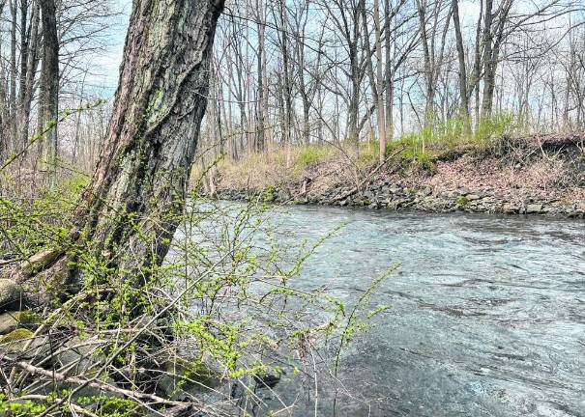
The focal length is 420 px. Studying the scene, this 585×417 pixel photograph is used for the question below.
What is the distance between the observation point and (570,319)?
3633 millimetres

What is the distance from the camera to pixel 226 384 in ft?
8.73

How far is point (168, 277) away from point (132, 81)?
127cm

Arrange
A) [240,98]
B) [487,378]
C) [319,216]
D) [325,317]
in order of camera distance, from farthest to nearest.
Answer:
[240,98], [319,216], [325,317], [487,378]

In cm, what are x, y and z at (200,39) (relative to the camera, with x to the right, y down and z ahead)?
(-60, -111, 277)

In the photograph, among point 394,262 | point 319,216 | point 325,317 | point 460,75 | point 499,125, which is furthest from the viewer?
point 460,75

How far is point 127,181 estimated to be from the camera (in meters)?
2.62

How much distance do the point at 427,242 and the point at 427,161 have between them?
715 centimetres

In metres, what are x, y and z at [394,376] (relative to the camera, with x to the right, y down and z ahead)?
(0.67, 1.11, 2.77)

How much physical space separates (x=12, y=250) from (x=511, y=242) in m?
6.83

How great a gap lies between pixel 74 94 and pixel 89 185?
11.4 m

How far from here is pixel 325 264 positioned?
18.7 feet

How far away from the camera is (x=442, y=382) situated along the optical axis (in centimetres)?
268

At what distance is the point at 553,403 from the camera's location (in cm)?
243

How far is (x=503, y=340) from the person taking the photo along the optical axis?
3.28 metres

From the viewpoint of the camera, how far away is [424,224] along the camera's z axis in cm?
910

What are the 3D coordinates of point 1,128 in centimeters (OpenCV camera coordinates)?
(-398, -109, 578)

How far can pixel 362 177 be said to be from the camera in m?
14.3

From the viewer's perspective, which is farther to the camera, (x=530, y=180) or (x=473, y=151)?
(x=473, y=151)

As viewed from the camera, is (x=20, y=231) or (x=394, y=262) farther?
(x=394, y=262)

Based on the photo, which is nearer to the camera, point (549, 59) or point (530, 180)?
point (530, 180)

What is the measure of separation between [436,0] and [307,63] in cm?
712

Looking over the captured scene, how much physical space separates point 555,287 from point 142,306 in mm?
4230
